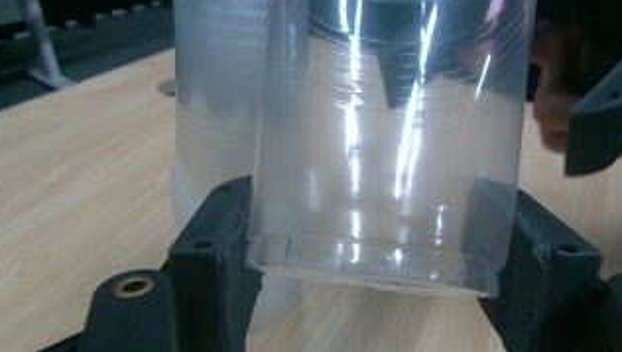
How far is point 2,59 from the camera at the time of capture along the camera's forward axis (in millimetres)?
1827

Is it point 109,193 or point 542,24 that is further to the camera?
point 109,193

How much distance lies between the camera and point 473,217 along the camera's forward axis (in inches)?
2.89

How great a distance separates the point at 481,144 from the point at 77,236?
293 millimetres

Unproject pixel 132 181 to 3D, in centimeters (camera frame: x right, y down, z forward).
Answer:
(-14.2, 0.5, 34.6)

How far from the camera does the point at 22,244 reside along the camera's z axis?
0.283m

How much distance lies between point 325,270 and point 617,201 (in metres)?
0.414

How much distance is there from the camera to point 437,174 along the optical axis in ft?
0.242

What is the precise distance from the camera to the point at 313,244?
0.246ft

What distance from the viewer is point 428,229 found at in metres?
0.073

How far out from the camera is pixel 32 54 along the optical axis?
1895 millimetres

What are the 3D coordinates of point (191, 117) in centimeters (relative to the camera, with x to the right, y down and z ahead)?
(-4.8, -2.4, 17.5)

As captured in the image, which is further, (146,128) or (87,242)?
(146,128)

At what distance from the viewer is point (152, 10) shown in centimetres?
251.1

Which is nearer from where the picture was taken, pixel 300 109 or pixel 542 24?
pixel 300 109

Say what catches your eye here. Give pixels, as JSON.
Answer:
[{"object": "clear plastic cup", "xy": [390, 138]}]

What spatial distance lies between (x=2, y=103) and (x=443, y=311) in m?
1.778

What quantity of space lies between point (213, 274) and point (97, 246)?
0.825 feet
